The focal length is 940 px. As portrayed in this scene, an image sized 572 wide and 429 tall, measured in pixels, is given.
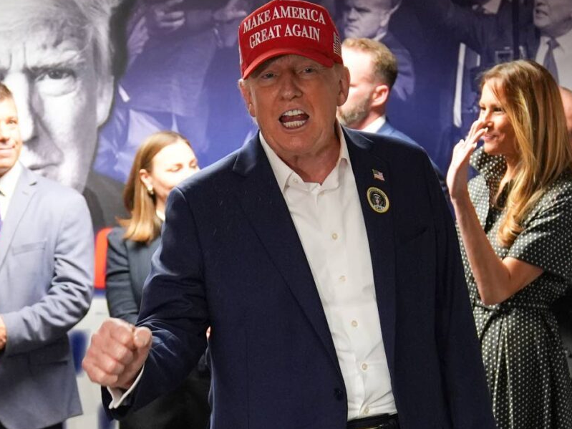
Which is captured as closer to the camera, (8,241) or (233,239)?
(233,239)

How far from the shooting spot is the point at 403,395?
2.11m

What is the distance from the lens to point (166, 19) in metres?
4.72

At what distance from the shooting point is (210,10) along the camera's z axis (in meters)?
4.75

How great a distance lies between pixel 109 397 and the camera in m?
1.99

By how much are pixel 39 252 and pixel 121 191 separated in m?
0.72

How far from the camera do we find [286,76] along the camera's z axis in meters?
2.29

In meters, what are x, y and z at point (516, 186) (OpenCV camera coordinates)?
(0.80, -0.10, 3.27)

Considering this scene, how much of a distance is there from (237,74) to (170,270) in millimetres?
2775

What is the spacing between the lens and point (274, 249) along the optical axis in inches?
84.3

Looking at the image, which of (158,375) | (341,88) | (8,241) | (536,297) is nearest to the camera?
(158,375)

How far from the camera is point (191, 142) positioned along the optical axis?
477 centimetres

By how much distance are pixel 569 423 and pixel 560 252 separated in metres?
0.60

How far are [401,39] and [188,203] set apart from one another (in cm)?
292

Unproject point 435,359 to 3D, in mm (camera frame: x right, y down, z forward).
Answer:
(351, 341, 2212)

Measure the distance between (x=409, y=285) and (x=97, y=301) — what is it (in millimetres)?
2792

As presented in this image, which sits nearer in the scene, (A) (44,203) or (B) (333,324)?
(B) (333,324)

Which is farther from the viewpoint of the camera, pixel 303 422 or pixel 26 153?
pixel 26 153

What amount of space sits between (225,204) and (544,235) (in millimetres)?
1399

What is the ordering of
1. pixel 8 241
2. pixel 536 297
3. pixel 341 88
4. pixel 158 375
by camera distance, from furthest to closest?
pixel 8 241 → pixel 536 297 → pixel 341 88 → pixel 158 375

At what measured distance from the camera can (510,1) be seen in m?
4.88

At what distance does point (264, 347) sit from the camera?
2.11 m

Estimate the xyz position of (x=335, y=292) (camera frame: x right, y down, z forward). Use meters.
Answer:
(0.11, 0.18, 2.17)
